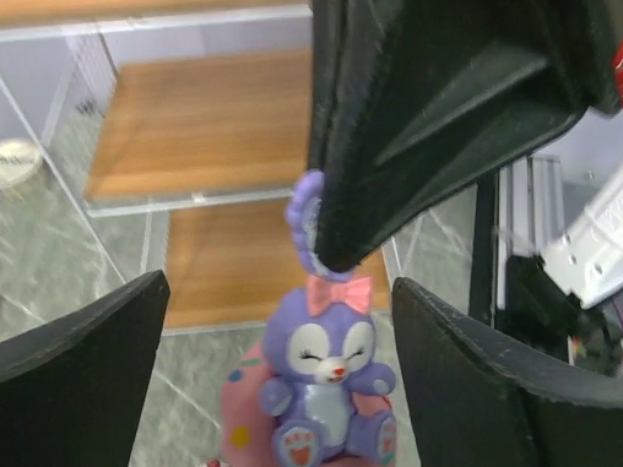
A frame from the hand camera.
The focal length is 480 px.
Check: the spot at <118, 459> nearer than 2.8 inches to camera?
no

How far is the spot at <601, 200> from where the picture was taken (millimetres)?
Approximately 399 millimetres.

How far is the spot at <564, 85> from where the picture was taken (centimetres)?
That's 11.6 centimetres.

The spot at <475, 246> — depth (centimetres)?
Depth: 66.3 centimetres.

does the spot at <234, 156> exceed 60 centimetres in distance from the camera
no

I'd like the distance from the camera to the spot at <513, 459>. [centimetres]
Estimated at 6.8 centimetres.

